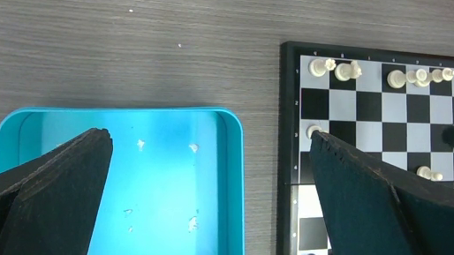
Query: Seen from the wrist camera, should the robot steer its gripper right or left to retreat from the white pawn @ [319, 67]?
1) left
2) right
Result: 1
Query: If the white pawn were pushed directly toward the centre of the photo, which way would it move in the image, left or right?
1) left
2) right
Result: 1
